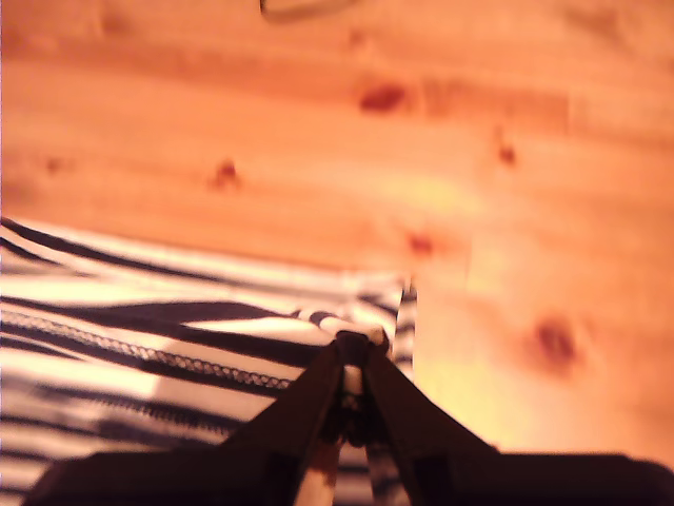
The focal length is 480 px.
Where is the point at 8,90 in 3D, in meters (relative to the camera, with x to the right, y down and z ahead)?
(-0.311, -0.151, 0.445)

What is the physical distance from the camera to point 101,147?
1.338 feet

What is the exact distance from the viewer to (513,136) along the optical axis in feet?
1.237

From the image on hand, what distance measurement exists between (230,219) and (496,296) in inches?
8.02

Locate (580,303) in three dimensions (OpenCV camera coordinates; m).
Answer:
(0.157, 0.033, 0.320)

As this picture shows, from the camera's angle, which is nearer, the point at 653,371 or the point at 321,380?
the point at 321,380

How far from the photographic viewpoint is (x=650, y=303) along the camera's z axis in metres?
0.315

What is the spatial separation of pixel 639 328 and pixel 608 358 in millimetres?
30

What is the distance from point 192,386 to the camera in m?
0.315

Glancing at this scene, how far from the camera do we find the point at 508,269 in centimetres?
33.3

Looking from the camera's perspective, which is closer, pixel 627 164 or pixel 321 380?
pixel 321 380

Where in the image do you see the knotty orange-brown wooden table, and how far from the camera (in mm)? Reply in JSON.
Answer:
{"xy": [315, 137], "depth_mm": 393}

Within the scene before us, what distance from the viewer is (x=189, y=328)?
33.2cm

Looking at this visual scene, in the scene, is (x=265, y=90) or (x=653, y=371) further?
(x=265, y=90)

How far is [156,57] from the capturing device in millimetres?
445

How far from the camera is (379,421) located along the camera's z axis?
0.313 feet

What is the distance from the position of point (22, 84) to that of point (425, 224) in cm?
39.5

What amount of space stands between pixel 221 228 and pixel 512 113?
24.8 centimetres
